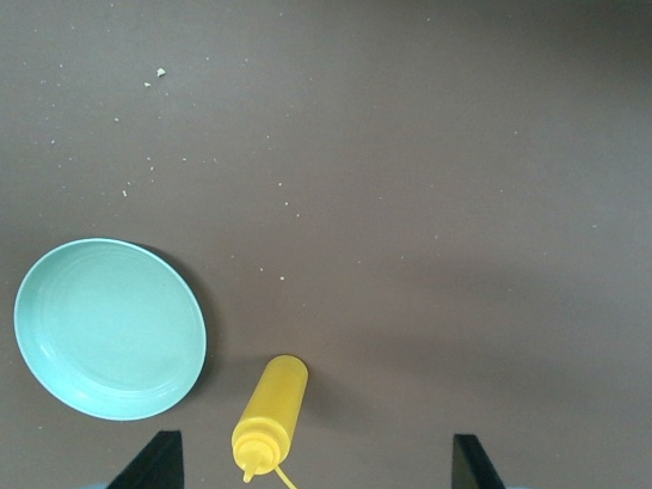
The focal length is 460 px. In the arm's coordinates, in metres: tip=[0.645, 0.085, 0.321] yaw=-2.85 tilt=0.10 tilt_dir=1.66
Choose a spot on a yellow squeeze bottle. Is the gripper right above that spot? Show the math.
Yellow squeeze bottle: at (263, 432)
Spot straight below the gripper: (344, 269)
Gap right in the picture ≈ -0.061 m
Gap up in the picture ≈ -0.099 m
Picture right, in the arm's axes = (cos(yaw), sin(yaw)) = (cos(-2.85), sin(-2.85)) = (-0.958, -0.287)
Picture up, in the arm's axes = (-sin(yaw), cos(yaw)) = (0.287, -0.958)
Move = gap right × picture right + gap up × picture up = -0.061 × (-0.958, -0.287) + (-0.099) × (0.287, -0.958) = (0.030, 0.112) m
Target = tip + move = (0.645, 0.085) + (0.030, 0.112) = (0.675, 0.197) m
Length of the move = √(0.030² + 0.112²) = 0.116 m
Lined up (within 0.02 m)? 0.116 ≥ 0.02, so no
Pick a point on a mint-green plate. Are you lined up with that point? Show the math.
Mint-green plate: at (112, 334)
Spot straight below the gripper: (344, 269)
Gap right in the picture ≈ -0.250 m
Gap up in the picture ≈ -0.069 m
Picture right, in the arm's axes = (cos(yaw), sin(yaw)) = (cos(-2.85), sin(-2.85)) = (-0.958, -0.287)
Picture up, in the arm's axes = (-sin(yaw), cos(yaw)) = (0.287, -0.958)
Move = gap right × picture right + gap up × picture up = -0.250 × (-0.958, -0.287) + (-0.069) × (0.287, -0.958) = (0.220, 0.138) m
Target = tip + move = (0.645, 0.085) + (0.220, 0.138) = (0.865, 0.223) m
Length of the move = √(0.220² + 0.138²) = 0.260 m
Lined up (within 0.02 m)? 0.260 ≥ 0.02, so no
